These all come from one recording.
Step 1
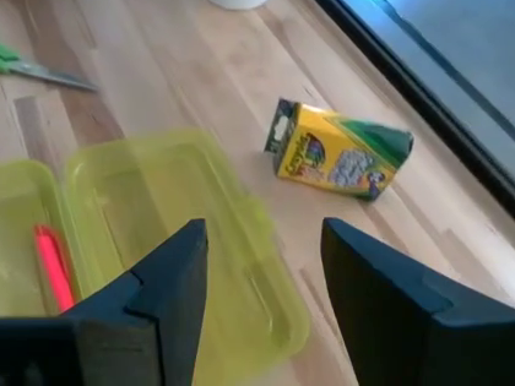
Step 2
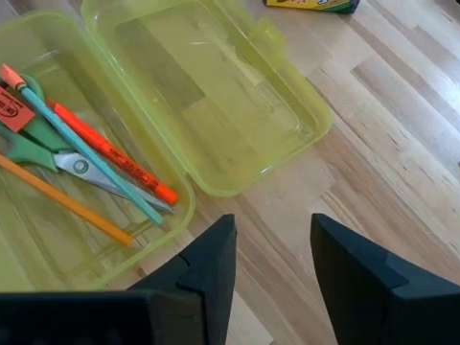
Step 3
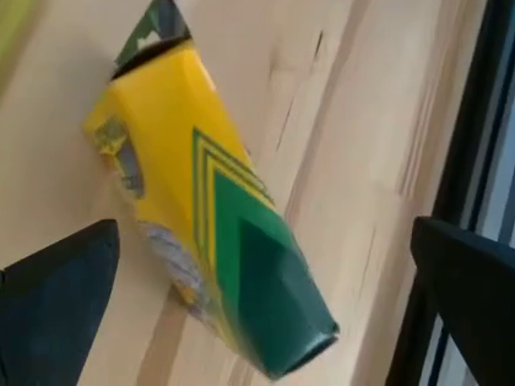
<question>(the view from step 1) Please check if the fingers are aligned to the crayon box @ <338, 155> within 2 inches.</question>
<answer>Nope.</answer>
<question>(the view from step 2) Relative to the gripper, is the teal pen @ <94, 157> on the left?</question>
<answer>Yep.</answer>
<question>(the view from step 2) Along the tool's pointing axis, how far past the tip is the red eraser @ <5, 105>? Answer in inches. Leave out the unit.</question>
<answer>5.9</answer>
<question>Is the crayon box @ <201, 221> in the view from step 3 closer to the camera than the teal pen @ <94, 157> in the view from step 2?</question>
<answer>Yep.</answer>
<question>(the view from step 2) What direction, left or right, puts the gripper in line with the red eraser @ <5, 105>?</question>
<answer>left</answer>
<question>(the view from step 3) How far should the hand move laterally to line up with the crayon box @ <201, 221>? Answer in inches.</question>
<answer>0.8 left</answer>
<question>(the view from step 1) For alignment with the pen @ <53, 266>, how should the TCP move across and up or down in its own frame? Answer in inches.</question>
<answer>5.9 left, 4.9 down</answer>
